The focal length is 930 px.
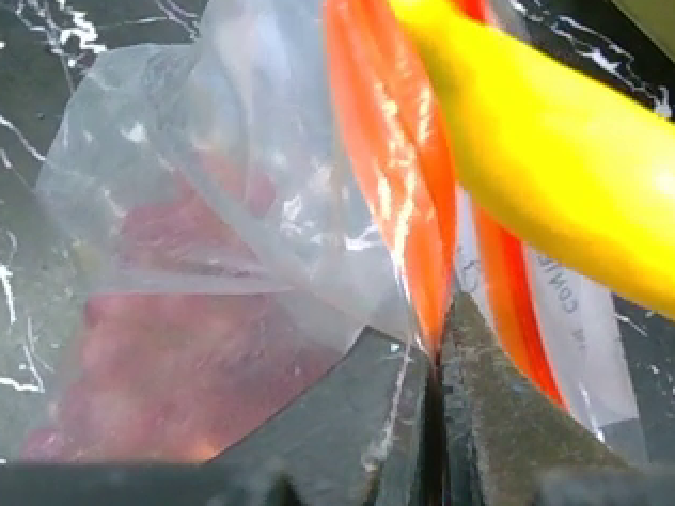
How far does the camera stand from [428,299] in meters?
0.125

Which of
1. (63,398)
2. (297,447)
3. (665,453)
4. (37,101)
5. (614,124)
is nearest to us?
(297,447)

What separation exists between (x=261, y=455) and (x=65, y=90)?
1.154 feet

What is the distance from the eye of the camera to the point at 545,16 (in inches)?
18.15

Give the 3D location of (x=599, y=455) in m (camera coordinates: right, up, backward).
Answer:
(0.023, -0.018, -0.081)

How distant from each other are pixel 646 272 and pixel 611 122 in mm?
28

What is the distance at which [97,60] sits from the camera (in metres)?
0.408

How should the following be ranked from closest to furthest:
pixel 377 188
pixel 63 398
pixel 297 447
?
pixel 297 447
pixel 377 188
pixel 63 398

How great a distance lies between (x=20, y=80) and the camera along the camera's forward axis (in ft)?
1.339

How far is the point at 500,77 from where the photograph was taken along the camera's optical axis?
164 millimetres

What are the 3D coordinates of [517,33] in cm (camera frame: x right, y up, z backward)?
(9.2, 11.1, -45.4)

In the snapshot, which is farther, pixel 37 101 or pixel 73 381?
pixel 37 101

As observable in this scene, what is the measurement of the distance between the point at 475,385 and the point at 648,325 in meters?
0.316

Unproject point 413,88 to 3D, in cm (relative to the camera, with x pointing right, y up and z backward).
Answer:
(1.2, 2.6, -14.3)

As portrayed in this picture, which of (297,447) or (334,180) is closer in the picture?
(297,447)

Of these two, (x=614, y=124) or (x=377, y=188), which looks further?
(x=614, y=124)

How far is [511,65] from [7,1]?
1.063ft

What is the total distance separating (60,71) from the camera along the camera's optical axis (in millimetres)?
412

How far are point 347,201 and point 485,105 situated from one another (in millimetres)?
41

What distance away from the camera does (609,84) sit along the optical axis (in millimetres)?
448

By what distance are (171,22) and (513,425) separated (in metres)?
0.374

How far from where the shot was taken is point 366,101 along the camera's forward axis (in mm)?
141

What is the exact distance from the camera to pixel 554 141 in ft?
0.532
